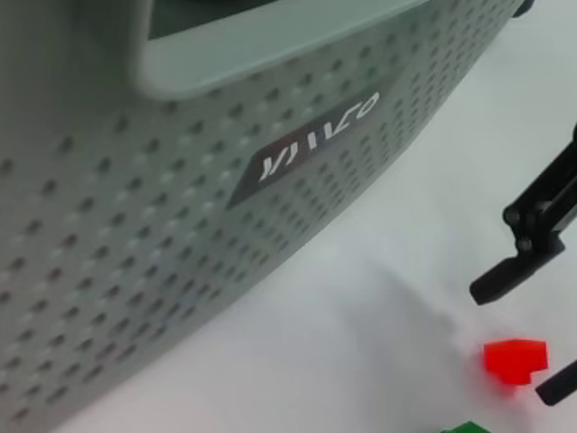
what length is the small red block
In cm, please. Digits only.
2.1

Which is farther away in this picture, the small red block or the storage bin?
small red block

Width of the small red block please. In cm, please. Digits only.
1.5

